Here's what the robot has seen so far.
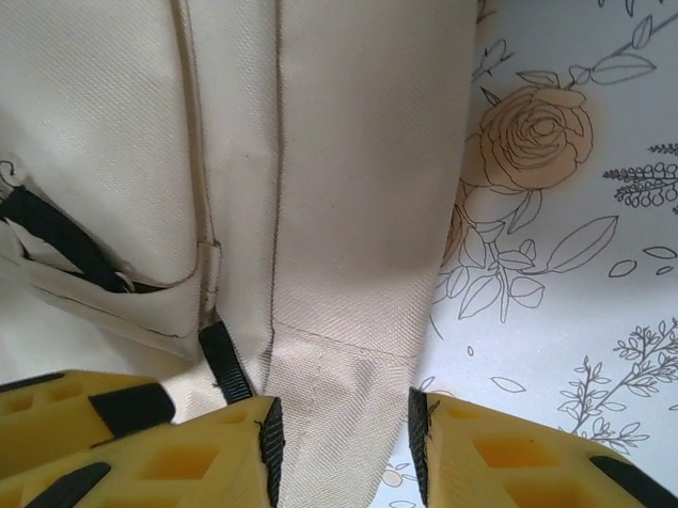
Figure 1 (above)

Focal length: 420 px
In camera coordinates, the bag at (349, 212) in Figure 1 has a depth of 11 cm.
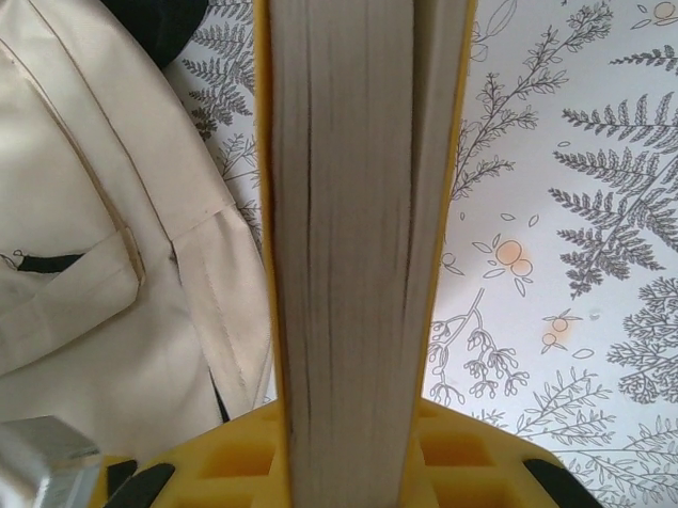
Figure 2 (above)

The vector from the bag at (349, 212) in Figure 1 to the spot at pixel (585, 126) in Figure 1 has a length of 6 cm.
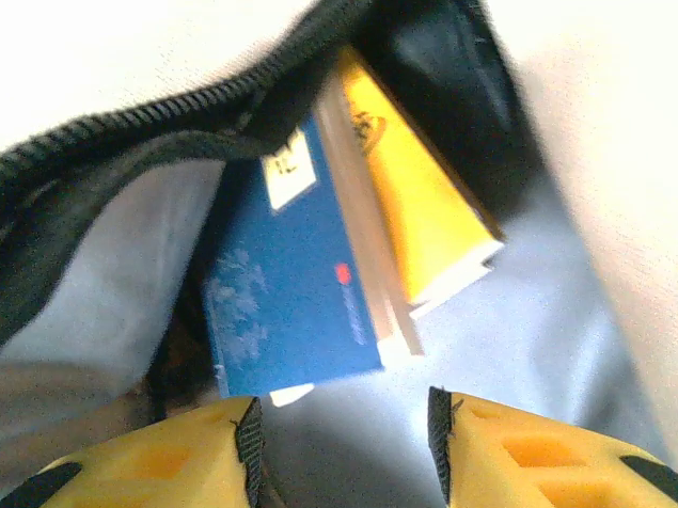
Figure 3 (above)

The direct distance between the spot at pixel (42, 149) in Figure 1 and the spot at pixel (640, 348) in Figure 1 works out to 17 cm.
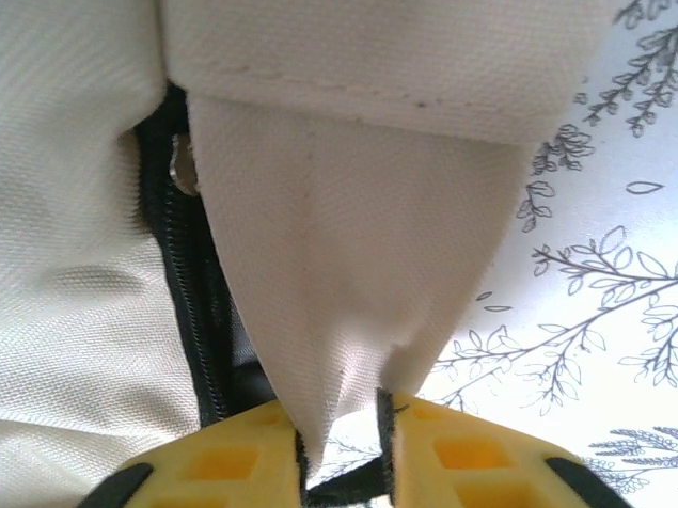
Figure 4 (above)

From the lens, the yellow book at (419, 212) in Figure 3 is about 16 cm away.
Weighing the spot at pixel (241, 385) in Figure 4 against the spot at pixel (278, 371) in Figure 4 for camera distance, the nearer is the spot at pixel (278, 371) in Figure 4.
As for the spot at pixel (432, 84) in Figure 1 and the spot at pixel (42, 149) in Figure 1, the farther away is the spot at pixel (42, 149) in Figure 1.
